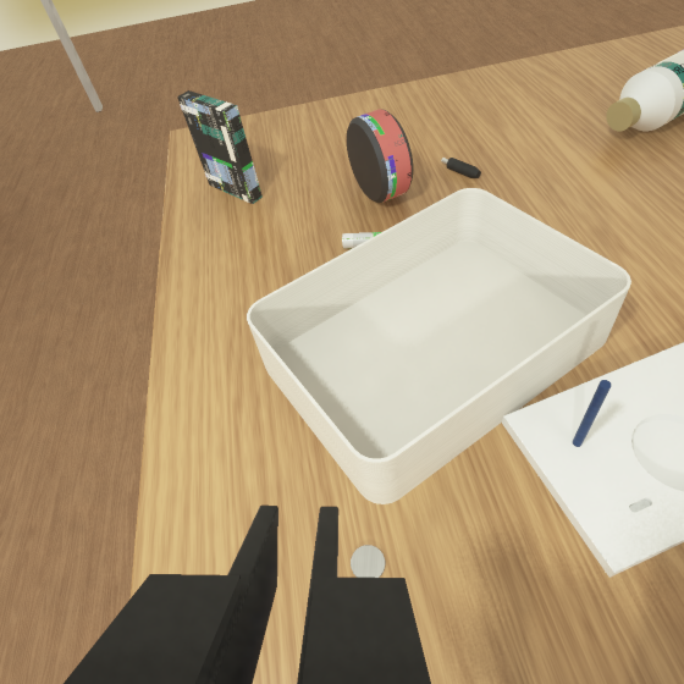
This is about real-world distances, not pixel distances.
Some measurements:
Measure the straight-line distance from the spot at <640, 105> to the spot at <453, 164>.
0.196 meters
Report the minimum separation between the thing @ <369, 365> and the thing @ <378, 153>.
0.071 meters
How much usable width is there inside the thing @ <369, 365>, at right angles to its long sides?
0.157 meters
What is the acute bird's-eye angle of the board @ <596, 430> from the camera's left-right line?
21 degrees
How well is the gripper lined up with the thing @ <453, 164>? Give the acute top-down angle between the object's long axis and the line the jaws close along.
47 degrees
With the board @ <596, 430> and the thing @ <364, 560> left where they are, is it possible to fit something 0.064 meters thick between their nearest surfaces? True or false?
True
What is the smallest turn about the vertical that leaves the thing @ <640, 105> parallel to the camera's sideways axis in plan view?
34 degrees
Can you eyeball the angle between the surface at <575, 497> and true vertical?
90 degrees
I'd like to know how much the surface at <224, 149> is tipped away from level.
90 degrees
